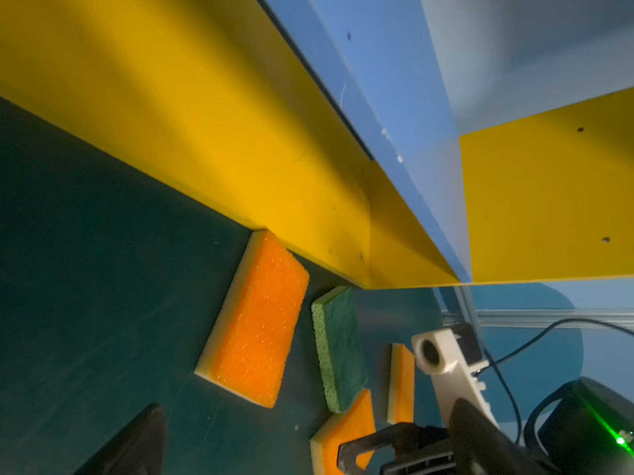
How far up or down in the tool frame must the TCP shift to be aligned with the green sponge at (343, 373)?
18.1 centimetres down
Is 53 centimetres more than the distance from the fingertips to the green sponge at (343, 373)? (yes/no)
yes
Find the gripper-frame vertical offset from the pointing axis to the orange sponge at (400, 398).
33.3 centimetres down
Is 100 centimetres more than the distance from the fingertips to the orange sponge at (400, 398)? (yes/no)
yes
